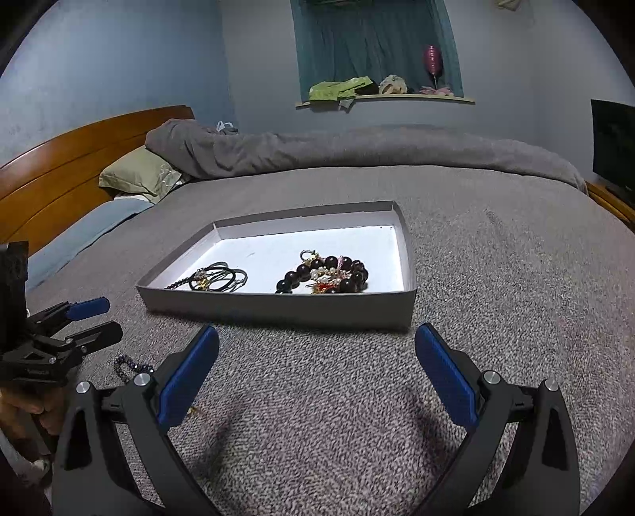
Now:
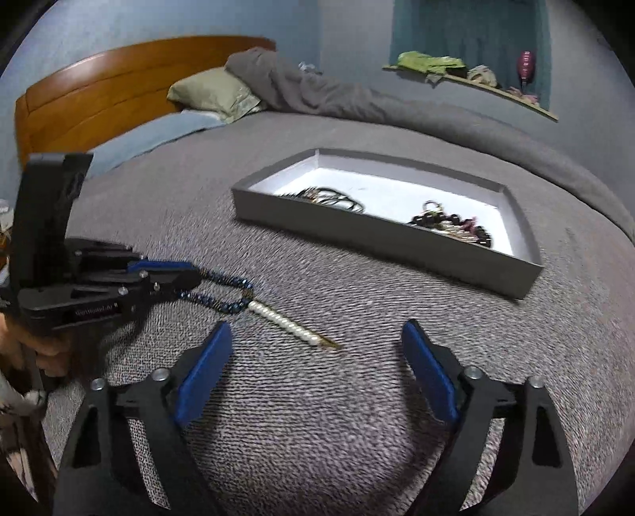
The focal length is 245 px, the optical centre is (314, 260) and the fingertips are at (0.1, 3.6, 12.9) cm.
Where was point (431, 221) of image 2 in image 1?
[304, 272]
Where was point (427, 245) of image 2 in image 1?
[289, 307]
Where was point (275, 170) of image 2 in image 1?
[174, 258]
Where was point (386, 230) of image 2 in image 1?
[250, 302]
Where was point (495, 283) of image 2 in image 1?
[369, 321]
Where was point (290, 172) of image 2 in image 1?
[188, 256]
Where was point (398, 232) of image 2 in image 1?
[260, 302]
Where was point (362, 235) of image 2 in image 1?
[235, 310]
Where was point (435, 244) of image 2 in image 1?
[295, 304]
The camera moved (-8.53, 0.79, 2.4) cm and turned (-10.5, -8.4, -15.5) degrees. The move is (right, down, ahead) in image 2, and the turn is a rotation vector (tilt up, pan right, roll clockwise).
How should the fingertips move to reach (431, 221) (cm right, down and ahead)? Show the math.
Match in image 1: (304, 272)
Lens distortion: too large to triangulate
Depth ~ 21.7 cm
Right of the camera ~ 11.3 cm
Down from the camera ~ -3.8 cm
Offset = (right, down, depth) - fingertips = (11.3, -3.8, 21.7) - (0.1, 3.6, 12.9) = (11.2, -7.4, 8.8) cm
If I closed now, would that point be between the fingertips? no
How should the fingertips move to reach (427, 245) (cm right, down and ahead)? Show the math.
Match in image 1: (289, 307)
Lens distortion: too large to triangulate
Depth ~ 16.2 cm
Right of the camera ~ 8.1 cm
Down from the camera ~ -1.0 cm
Offset = (right, down, depth) - fingertips = (8.1, -1.0, 16.2) - (0.1, 3.6, 12.9) = (8.0, -4.6, 3.3) cm
If I closed now, would that point be between the fingertips? no
